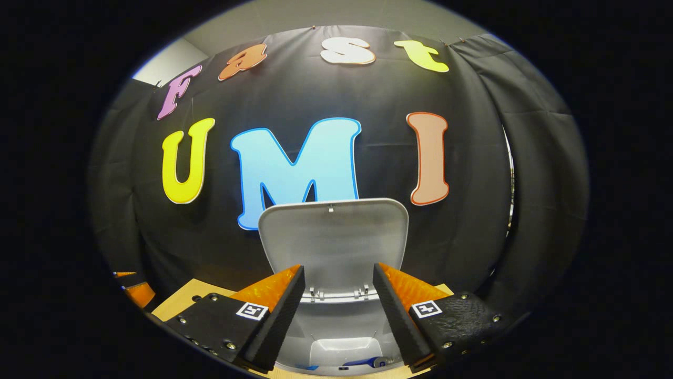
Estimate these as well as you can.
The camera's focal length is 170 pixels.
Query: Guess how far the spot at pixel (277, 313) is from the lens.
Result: Close to 2.6 inches.
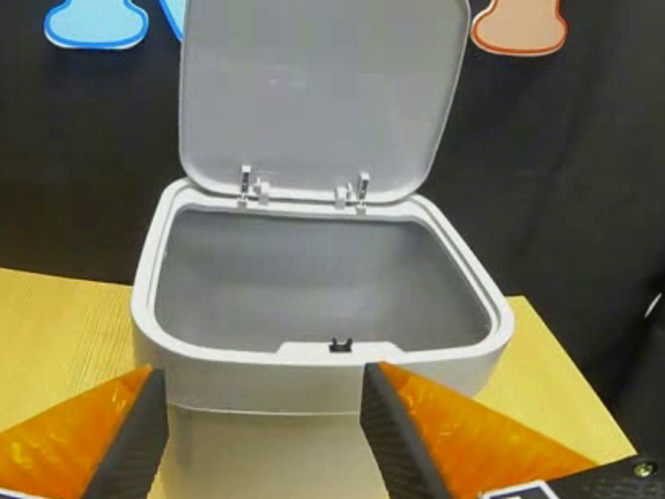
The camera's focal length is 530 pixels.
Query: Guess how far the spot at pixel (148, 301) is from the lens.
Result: Close to 9.6 inches.
